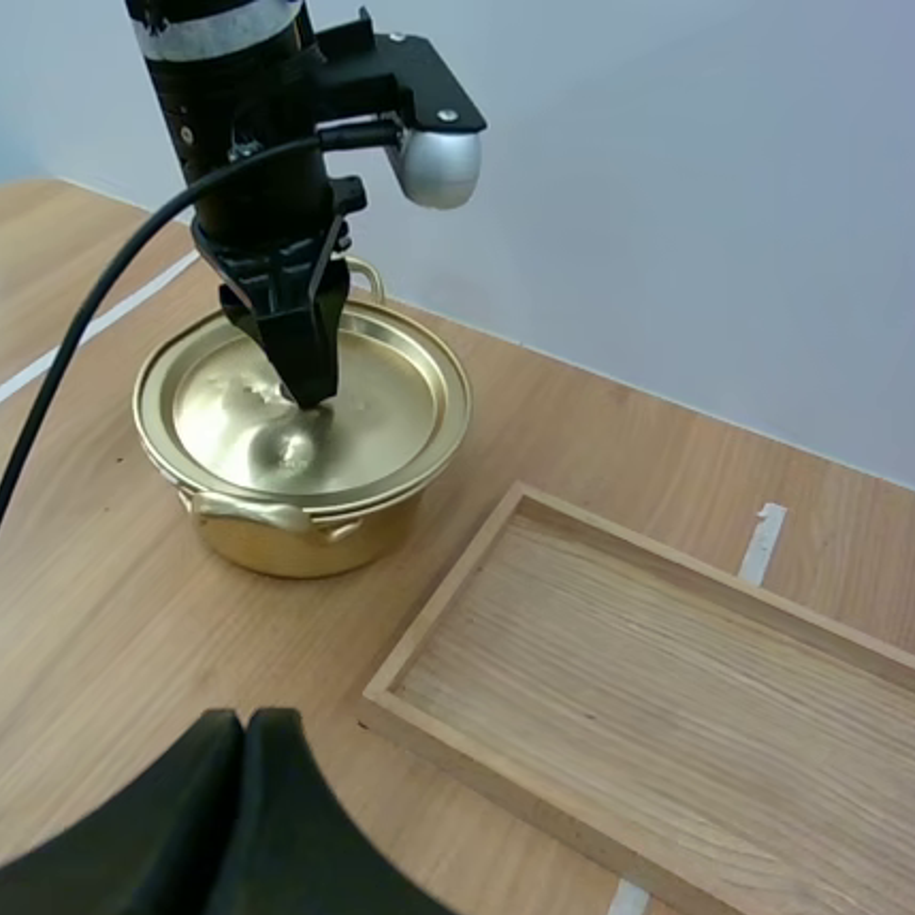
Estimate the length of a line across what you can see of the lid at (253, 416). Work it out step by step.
Actual span ~ 16.5 cm
Opposite edges: (138, 427), (467, 396)
Span in pixels = sqrt((467 - 138)**2 + (427 - 396)**2) = 330 px
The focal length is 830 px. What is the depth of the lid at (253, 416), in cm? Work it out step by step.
Distance = focal length * actual span / span in pixels = 830 * 16.5 / 330 = 41.5 cm
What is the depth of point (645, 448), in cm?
50.6
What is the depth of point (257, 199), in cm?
31.2
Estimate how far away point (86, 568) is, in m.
0.435
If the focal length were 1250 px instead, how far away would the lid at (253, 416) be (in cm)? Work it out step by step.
Distance = focal length * actual span / span in pixels = 1250 * 16.5 / 330 = 62.5 cm
